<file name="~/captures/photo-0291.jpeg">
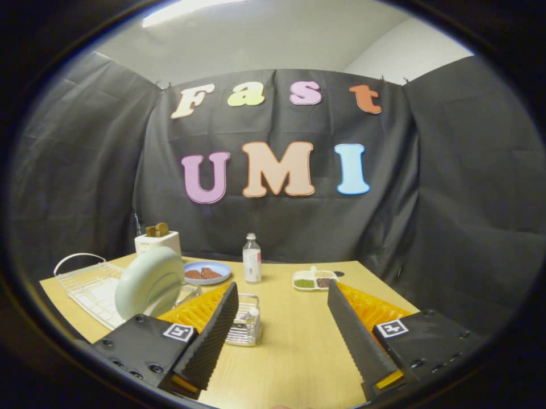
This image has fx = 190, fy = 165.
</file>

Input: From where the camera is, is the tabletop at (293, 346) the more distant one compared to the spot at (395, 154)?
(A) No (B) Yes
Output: A
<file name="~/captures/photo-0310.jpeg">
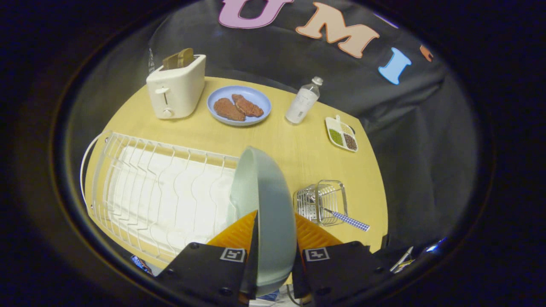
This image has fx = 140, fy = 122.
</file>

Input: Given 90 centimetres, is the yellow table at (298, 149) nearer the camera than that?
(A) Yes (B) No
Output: A
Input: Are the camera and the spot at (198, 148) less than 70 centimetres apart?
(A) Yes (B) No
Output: A
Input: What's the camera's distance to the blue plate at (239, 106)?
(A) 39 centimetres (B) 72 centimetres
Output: A
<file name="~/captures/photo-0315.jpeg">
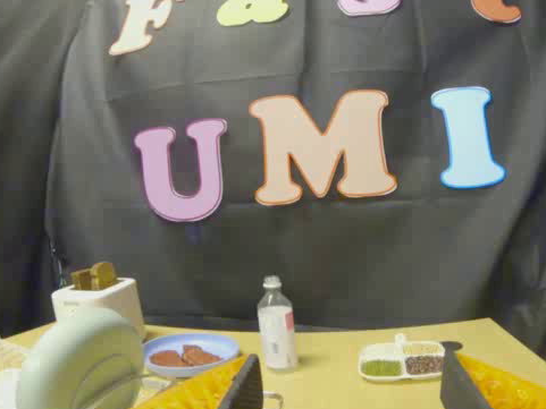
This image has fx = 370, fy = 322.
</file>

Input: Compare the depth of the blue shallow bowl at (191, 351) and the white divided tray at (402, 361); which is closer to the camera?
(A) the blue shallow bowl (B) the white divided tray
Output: B
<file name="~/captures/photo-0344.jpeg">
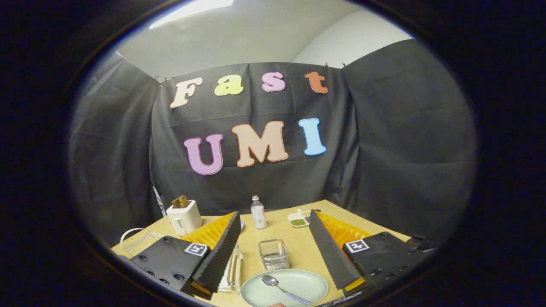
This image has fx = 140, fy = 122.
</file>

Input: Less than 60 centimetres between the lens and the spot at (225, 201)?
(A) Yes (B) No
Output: B
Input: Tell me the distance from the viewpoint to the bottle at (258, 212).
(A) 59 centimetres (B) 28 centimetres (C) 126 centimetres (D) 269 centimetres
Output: A
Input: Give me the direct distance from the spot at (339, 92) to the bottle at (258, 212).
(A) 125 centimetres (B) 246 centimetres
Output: A
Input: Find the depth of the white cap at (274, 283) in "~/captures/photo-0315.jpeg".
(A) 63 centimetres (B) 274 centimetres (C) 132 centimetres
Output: A
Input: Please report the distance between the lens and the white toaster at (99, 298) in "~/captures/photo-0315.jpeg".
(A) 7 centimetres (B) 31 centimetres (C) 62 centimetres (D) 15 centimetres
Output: C
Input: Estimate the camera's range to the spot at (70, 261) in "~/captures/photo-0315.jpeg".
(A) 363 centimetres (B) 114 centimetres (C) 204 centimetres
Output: B
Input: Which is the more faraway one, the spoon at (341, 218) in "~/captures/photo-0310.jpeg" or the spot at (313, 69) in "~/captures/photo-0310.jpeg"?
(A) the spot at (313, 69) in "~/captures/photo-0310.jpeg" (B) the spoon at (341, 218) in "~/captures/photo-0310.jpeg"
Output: A
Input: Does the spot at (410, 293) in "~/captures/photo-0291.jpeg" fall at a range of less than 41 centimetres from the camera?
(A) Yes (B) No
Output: B
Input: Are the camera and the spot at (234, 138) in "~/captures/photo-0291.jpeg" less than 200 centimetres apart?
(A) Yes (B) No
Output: A
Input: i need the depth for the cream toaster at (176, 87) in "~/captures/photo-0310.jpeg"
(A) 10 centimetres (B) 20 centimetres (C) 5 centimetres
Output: B
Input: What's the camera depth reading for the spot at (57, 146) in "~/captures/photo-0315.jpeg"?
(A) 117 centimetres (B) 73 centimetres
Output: A
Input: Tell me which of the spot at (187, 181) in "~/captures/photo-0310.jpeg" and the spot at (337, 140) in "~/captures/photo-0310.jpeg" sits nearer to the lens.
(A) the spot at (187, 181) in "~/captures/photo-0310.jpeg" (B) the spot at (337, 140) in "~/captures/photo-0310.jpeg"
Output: A
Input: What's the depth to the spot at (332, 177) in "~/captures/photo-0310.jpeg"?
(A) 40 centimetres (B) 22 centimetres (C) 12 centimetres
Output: A
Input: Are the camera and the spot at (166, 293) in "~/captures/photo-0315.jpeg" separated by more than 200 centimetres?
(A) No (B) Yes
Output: A
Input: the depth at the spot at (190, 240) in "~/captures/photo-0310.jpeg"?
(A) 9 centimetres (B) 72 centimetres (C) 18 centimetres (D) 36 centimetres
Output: C
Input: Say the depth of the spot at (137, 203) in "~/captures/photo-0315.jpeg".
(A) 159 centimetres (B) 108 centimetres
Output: B
